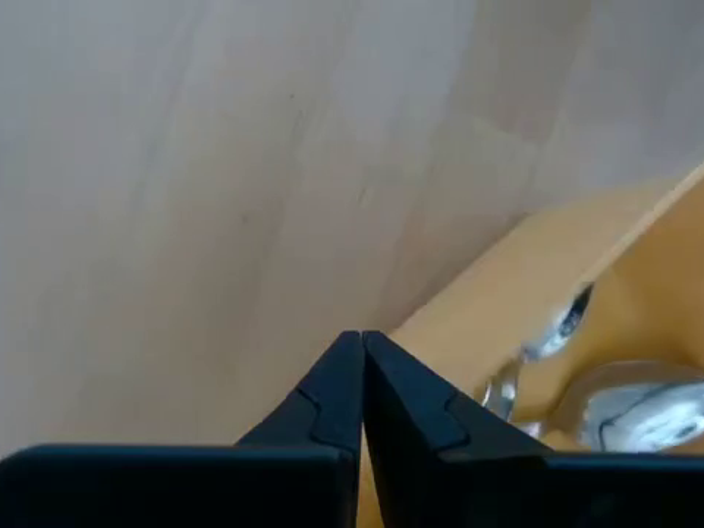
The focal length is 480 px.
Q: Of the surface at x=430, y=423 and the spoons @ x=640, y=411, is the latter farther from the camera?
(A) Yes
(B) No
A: (A)
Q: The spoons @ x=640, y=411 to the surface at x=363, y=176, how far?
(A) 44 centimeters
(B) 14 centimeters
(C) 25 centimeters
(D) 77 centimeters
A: (B)
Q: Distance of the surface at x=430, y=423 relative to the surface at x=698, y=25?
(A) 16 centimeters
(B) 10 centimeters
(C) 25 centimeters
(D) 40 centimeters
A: (C)
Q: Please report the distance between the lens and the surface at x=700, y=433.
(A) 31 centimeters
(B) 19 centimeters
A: (B)
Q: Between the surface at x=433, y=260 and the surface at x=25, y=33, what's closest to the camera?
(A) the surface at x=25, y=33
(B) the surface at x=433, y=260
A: (A)
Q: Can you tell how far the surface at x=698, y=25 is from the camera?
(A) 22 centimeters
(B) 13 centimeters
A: (A)
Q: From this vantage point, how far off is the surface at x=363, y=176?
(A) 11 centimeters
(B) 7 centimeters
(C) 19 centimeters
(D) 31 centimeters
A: (C)
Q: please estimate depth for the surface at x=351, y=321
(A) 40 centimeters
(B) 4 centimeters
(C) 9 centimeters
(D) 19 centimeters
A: (D)
